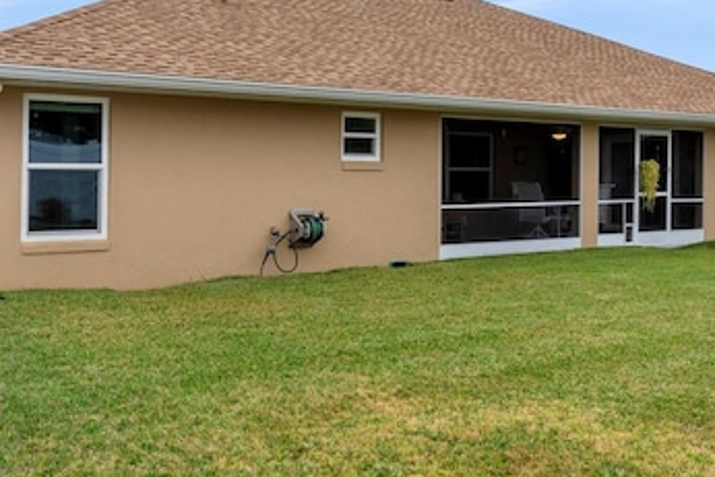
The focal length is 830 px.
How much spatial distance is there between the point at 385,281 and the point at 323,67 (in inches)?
121

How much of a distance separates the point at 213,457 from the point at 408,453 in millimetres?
982

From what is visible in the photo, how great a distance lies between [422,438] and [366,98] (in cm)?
663

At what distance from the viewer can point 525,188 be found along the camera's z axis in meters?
15.0

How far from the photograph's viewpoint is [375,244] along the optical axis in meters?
11.5

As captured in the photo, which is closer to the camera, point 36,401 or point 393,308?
point 36,401

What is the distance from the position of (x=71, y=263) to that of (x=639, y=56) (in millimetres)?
12633

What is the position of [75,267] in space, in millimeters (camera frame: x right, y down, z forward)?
(-3146, 314, 9283)

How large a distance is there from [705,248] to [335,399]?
10728 millimetres

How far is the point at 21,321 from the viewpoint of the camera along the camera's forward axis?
742cm

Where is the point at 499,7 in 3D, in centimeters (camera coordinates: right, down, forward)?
(314, -514, 1810)

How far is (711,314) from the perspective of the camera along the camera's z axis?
26.3 ft

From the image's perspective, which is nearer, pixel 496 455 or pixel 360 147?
pixel 496 455

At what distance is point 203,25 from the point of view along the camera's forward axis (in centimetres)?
1126

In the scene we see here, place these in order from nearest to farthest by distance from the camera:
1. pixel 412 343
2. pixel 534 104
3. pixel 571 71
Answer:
1. pixel 412 343
2. pixel 534 104
3. pixel 571 71

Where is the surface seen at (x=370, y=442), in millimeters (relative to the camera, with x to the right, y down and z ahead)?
(69, 1065, 4486)

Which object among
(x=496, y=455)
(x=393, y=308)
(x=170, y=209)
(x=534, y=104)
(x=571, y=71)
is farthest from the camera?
(x=571, y=71)

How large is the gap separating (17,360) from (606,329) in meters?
4.78

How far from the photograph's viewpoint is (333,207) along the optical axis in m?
11.0

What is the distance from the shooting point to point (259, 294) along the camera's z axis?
9083 millimetres

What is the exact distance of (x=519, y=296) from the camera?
903 cm

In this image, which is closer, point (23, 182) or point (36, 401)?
point (36, 401)

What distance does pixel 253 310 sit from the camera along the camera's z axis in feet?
26.6
